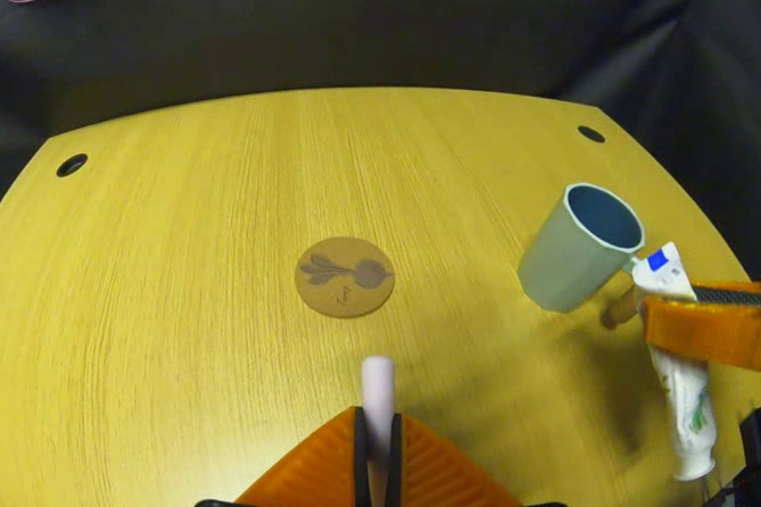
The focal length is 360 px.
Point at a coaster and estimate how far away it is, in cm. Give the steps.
Pixel: (345, 267)
Endpoints: (295, 277), (394, 277)
Span in pixels = 394 − 295 = 99 px
Real span ≈ 6.8 cm
Depth = focal length × real span / span in pixels = 360 × 6.8 / 99 = 24.7 cm
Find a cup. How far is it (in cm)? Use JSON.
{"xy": [588, 242], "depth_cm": 19.0}
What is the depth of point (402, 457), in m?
0.105
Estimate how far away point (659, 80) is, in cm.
46.1
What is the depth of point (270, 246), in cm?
25.5
